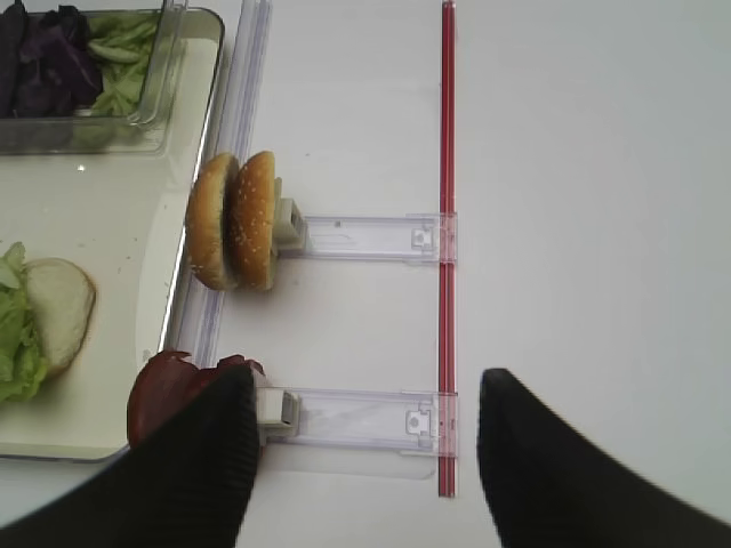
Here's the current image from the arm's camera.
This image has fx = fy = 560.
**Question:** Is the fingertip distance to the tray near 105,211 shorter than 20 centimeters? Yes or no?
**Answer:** No

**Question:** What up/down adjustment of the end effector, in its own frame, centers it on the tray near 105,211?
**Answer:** Down: 5.2 centimeters

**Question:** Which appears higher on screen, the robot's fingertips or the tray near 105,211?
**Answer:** The tray near 105,211

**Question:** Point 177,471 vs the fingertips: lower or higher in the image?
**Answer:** Lower

